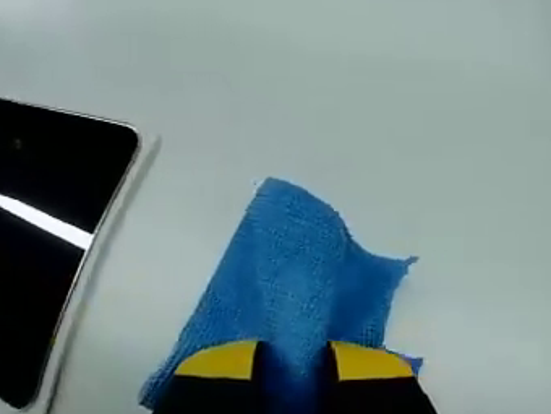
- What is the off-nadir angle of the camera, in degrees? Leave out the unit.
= 27
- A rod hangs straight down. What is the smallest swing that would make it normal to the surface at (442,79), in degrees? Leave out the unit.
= 0
